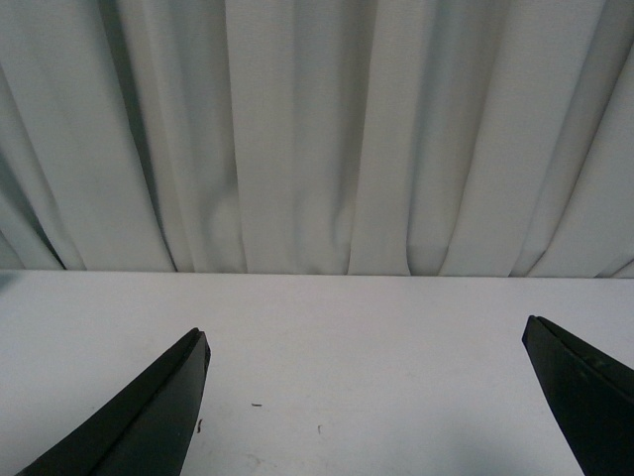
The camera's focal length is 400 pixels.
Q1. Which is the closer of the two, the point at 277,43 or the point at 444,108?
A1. The point at 277,43

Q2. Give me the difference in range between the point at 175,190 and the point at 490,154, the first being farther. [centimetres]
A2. 6.9 cm

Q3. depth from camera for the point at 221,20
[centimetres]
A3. 37.4 cm

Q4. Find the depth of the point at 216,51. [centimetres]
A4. 39.0 cm

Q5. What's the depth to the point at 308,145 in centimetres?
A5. 43.2 cm

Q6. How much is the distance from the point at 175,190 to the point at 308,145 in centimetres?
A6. 17.9 cm

